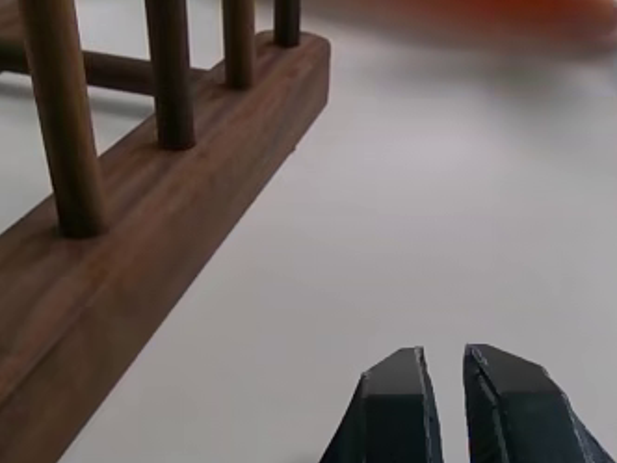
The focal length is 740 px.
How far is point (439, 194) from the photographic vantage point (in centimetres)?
18.4

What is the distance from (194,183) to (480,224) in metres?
0.067

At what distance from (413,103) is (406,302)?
0.326ft

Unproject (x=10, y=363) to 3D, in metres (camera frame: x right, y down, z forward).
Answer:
(-0.041, 0.019, 0.105)

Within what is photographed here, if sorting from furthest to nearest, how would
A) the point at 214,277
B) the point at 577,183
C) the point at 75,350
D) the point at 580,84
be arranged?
the point at 580,84 → the point at 577,183 → the point at 214,277 → the point at 75,350

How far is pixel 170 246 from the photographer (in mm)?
140

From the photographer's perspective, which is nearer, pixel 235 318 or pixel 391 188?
pixel 235 318

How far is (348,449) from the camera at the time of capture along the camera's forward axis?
74 mm

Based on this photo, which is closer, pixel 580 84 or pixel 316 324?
pixel 316 324

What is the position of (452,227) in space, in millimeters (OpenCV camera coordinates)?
(34, -1, 171)

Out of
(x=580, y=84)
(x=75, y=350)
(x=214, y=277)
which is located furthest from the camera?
(x=580, y=84)

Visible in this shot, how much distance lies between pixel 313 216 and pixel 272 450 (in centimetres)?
7.0

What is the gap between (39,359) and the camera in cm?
10.6

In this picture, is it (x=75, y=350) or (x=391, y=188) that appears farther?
(x=391, y=188)

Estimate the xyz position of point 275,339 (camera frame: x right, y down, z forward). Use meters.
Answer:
(-0.006, 0.020, 0.136)

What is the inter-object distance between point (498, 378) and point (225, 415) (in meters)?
0.054

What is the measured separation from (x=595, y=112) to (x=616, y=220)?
6.6cm

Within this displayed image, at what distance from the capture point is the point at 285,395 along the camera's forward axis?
0.409ft

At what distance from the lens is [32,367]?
10.5cm

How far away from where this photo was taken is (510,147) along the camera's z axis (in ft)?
0.681

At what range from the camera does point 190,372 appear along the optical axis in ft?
0.421

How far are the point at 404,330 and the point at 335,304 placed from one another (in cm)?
1.5

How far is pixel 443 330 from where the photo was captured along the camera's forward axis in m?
0.140
